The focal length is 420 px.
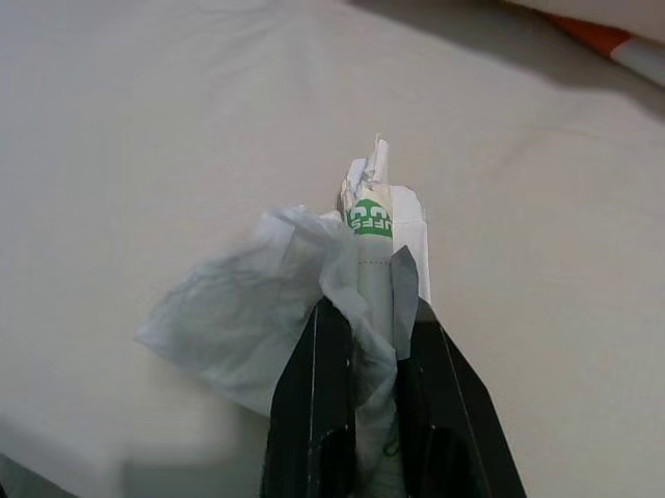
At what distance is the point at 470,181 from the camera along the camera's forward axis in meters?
0.146

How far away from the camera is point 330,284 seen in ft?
0.272

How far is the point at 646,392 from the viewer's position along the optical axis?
10.8 cm

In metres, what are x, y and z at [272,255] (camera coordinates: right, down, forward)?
(-0.014, 0.003, 0.096)

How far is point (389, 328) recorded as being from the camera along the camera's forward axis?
3.30 inches

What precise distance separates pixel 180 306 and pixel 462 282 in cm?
7.9

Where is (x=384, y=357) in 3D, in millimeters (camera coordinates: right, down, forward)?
(9, 20, 74)

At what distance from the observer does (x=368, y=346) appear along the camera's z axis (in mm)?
74

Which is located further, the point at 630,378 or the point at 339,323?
the point at 630,378

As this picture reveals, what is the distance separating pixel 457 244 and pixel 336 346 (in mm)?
74

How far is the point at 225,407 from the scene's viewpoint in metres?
0.093

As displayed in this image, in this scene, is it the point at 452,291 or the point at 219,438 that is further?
the point at 452,291

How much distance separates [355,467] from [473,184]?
10.4 cm

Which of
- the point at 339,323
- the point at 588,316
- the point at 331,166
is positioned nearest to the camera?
the point at 339,323

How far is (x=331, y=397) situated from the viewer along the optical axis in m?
0.064

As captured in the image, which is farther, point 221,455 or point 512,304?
point 512,304

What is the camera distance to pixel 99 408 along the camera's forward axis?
0.338 feet

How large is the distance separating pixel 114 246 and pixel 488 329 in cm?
11.2

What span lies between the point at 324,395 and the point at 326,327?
0.013m

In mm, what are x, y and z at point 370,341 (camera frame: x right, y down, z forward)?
(7, 18, 74)

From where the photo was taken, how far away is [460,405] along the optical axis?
64 mm

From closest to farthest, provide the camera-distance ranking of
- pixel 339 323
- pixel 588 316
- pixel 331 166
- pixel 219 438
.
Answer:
pixel 339 323 → pixel 219 438 → pixel 588 316 → pixel 331 166

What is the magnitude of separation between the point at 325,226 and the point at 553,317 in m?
0.072
